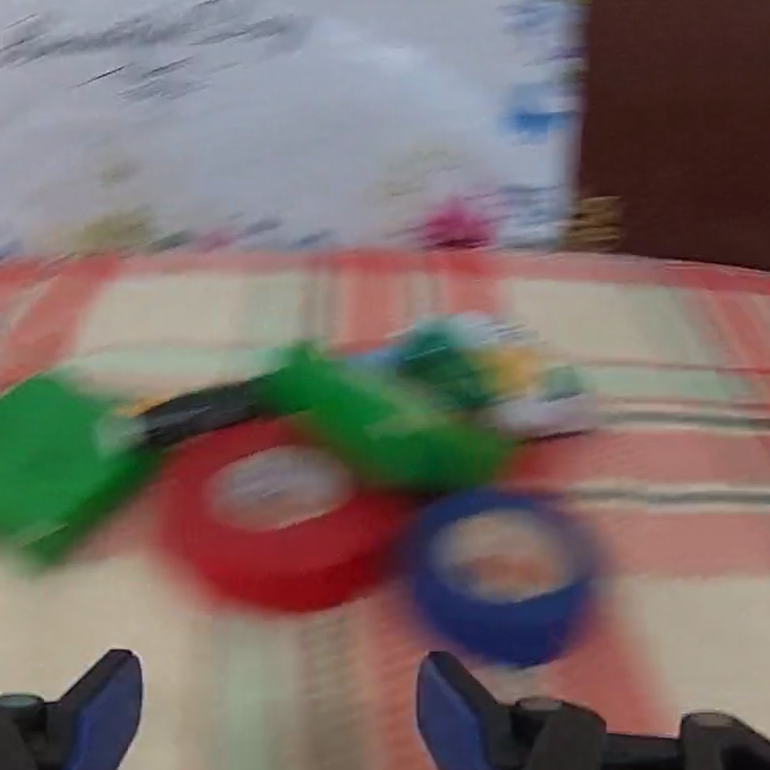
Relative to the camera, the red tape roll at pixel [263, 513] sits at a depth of 212 millimeters.
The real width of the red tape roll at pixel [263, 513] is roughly 69 millimeters.
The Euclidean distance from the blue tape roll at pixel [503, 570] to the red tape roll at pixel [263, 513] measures 66 millimeters.
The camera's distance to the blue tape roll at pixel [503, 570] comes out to 195 millimeters.
